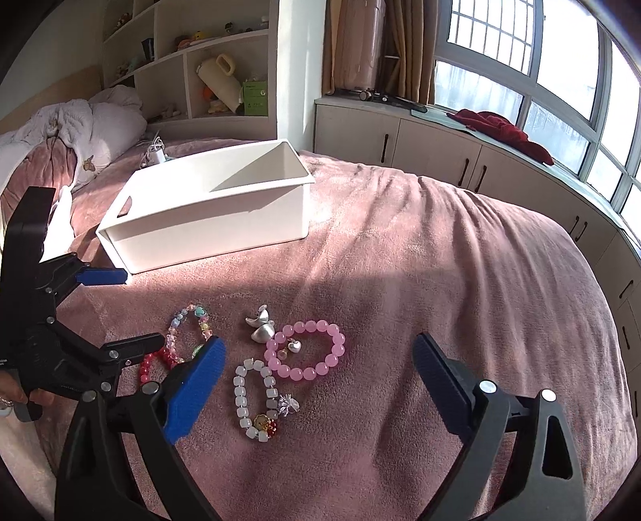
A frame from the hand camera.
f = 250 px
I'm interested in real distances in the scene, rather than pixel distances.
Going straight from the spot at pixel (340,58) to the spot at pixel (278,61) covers 0.491 m.
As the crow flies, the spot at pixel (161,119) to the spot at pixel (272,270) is 1.082 m.
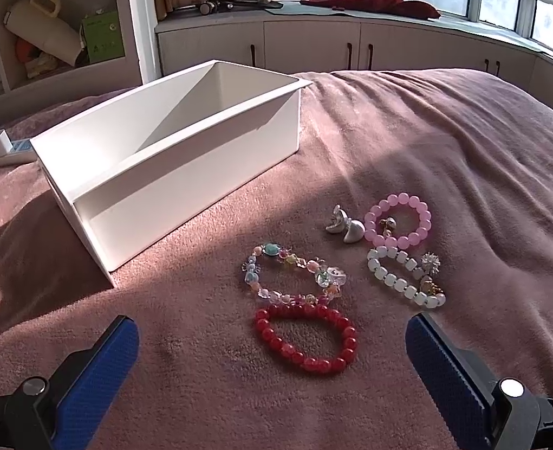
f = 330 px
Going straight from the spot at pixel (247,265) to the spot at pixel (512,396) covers 0.246 m.
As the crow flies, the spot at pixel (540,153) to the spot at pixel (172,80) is 0.573 m.
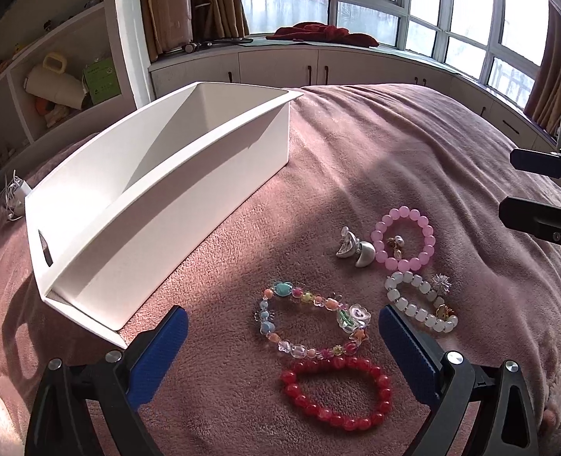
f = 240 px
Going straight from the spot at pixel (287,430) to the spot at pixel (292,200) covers 0.213 m.
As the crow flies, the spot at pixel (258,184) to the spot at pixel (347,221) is 0.107 m.
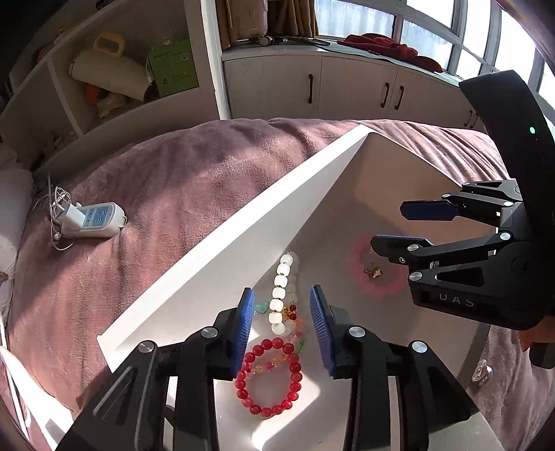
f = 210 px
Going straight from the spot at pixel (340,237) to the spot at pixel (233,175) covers 0.162 m.
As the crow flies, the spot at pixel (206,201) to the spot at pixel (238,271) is 0.145 m.
